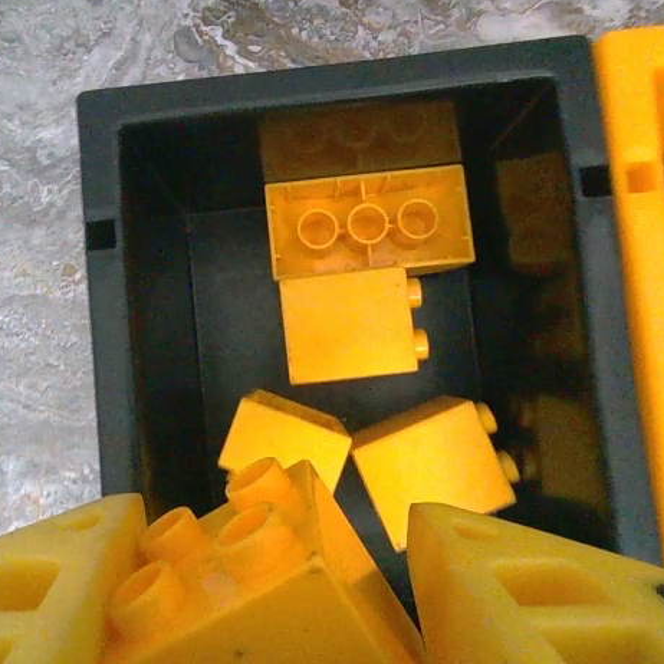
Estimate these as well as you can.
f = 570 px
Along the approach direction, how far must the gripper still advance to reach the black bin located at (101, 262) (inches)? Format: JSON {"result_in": 2.1}
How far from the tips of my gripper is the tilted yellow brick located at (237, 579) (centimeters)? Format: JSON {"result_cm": 2.8}
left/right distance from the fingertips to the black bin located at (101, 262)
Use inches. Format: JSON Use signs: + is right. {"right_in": -1.6}
